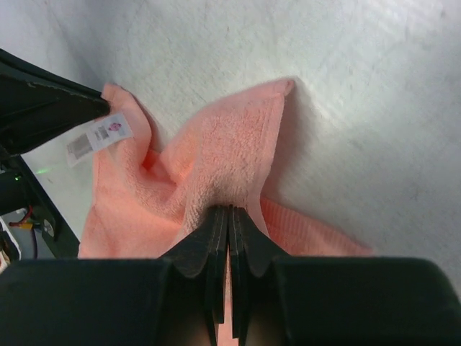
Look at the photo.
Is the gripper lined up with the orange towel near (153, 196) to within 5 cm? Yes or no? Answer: no
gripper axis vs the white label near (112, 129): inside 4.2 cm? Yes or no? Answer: no
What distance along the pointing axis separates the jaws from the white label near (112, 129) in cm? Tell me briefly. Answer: Looks like 8 cm.
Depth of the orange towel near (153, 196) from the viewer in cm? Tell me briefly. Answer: It's roughly 20 cm from the lens.
